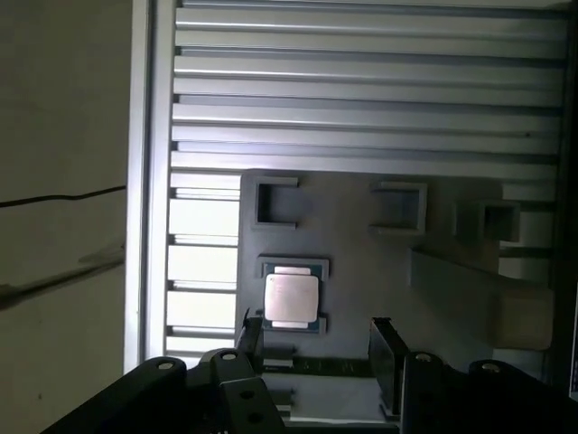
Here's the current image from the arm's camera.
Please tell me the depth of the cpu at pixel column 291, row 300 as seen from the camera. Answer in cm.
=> Roughly 28.2 centimetres.
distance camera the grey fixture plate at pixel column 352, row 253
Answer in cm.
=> Roughly 29.5 centimetres.
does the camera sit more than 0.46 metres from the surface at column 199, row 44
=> No.
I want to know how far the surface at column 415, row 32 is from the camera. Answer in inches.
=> Roughly 11.6 inches.
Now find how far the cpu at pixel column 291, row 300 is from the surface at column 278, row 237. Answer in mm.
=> Roughly 52 millimetres.
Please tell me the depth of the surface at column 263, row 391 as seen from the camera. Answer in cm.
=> Roughly 9.1 centimetres.
